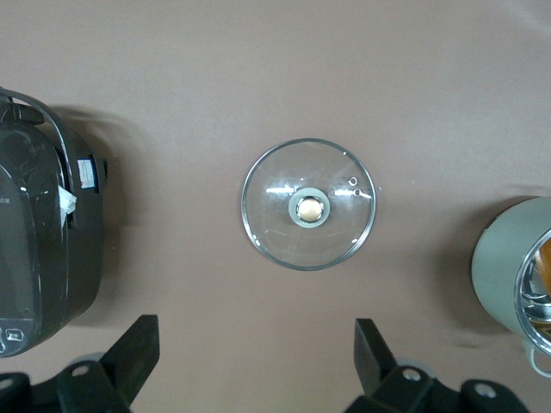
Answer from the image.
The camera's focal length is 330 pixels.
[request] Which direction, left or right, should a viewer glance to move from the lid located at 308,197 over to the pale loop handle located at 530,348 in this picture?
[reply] Right.
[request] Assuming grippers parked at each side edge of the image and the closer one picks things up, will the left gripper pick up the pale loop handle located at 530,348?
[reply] No.
